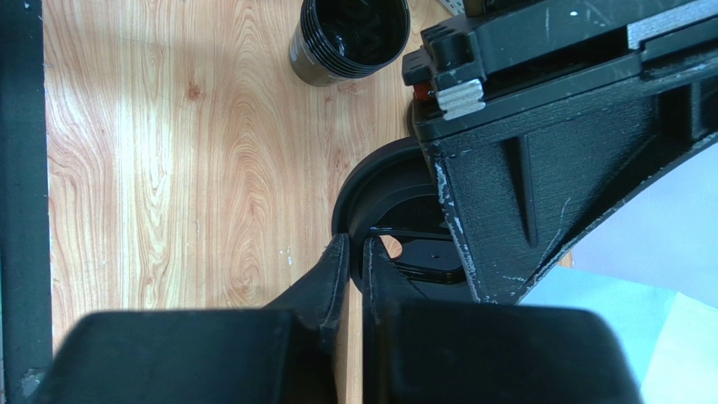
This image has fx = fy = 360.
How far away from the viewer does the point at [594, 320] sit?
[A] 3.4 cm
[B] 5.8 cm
[A] 3.4 cm
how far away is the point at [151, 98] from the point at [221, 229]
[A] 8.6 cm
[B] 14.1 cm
[B] 14.1 cm
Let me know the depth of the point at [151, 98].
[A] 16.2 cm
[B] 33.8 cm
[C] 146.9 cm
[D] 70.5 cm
[B] 33.8 cm
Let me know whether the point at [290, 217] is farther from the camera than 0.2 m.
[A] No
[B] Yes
[B] Yes
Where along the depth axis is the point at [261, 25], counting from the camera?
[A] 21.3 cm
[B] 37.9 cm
[B] 37.9 cm
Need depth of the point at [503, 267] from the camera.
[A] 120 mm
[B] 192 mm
[A] 120 mm
